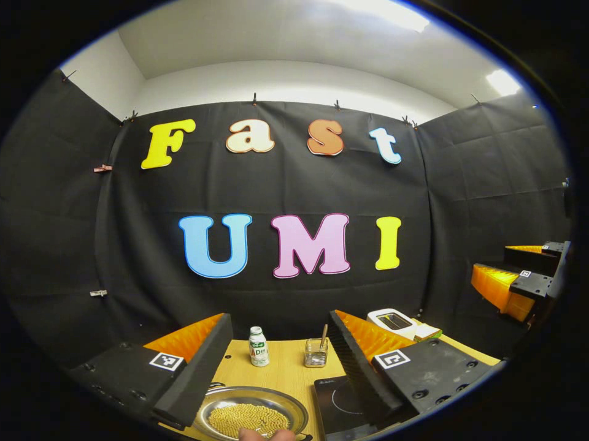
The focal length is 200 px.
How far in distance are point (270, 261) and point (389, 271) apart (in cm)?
54.9

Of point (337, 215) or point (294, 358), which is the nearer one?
point (294, 358)

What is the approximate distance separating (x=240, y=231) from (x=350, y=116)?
85.9 centimetres

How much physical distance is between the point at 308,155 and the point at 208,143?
0.454 m

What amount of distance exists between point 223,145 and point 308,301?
855 mm

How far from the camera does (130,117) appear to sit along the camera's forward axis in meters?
0.704

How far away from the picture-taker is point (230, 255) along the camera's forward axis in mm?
739

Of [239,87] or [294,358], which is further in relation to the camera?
[239,87]

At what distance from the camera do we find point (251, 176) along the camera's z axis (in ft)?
2.557

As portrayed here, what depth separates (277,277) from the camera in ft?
2.491

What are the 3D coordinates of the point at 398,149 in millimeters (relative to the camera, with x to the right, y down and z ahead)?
(574, -437, 899)

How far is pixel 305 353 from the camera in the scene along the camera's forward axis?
537mm

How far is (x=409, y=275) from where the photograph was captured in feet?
2.702

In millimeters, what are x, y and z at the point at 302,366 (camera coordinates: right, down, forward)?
(46, 574, 503)

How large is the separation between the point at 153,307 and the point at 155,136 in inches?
37.98

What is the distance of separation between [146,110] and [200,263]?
3.625ft

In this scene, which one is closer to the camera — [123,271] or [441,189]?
[123,271]

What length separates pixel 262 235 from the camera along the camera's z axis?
2.519ft

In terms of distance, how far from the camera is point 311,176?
32.01 inches

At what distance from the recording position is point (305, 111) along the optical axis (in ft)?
2.766

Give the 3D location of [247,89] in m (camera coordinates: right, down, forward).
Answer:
(-0.237, -0.835, 0.845)
